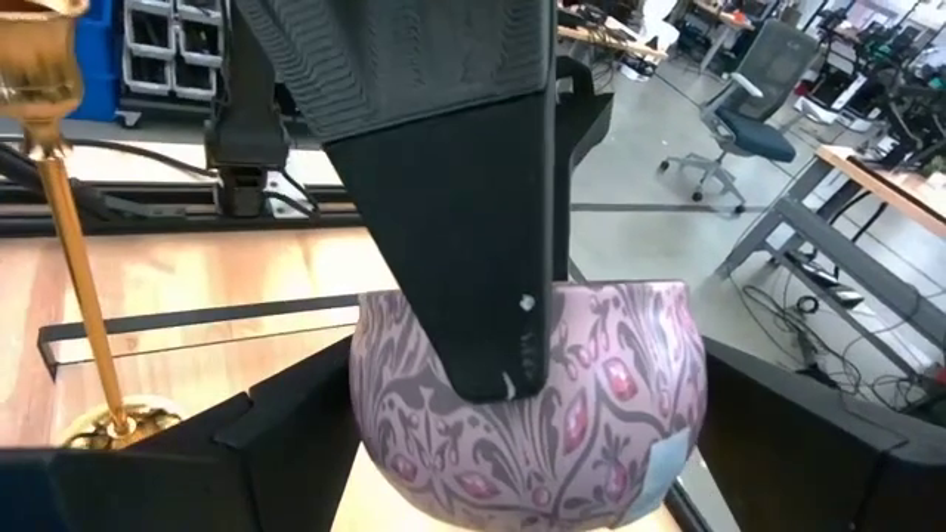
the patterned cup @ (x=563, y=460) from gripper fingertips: 4.1 cm
